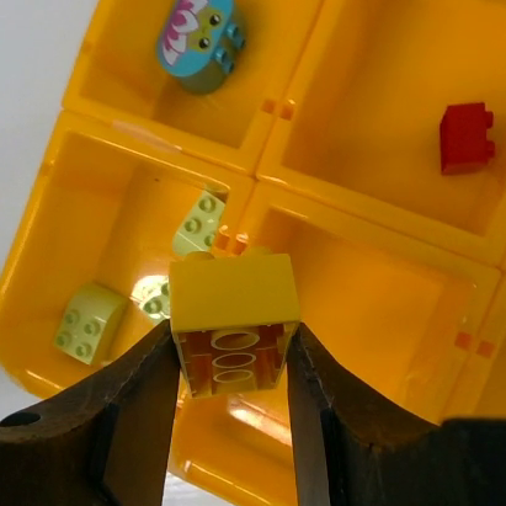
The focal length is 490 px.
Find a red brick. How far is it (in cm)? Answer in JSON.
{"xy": [465, 136], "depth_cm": 24.7}
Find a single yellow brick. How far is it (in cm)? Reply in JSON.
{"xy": [232, 303], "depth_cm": 12.1}
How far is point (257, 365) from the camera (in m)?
0.147
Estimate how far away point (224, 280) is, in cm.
12.4
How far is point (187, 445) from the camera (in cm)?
27.1
